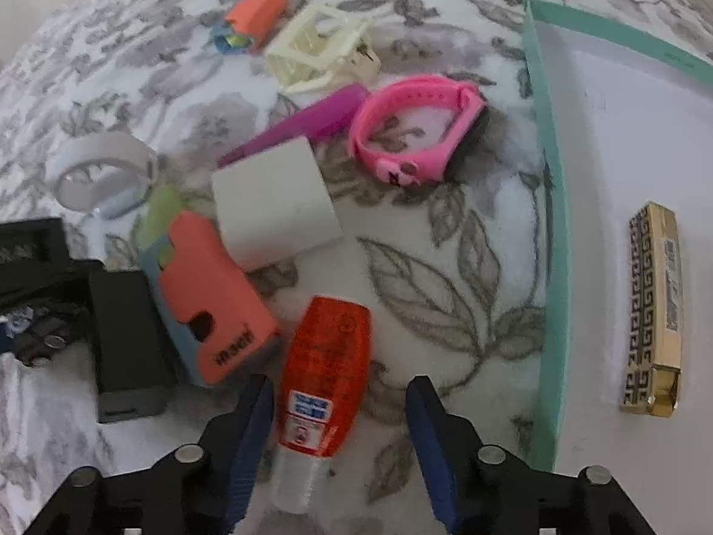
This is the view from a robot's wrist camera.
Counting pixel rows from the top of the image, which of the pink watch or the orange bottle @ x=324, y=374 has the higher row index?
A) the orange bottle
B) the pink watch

A) the orange bottle

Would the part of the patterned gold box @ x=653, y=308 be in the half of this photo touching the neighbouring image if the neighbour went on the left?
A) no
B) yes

A) no

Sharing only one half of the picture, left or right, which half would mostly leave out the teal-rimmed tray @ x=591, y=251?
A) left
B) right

A) left

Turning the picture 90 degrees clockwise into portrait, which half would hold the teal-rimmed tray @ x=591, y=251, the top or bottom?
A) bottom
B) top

A) bottom

